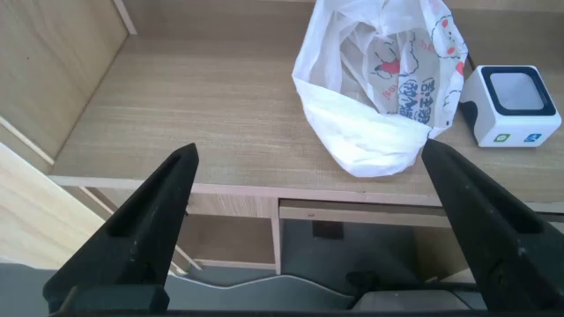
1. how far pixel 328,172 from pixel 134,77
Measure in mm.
368 mm.
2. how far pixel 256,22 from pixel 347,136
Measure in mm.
369 mm.
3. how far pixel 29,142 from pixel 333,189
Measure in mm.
397 mm.
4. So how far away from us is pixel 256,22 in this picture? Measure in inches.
23.1 in.
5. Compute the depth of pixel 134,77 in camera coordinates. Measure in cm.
49.0 cm.
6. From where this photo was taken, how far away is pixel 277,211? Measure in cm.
48.3 cm.
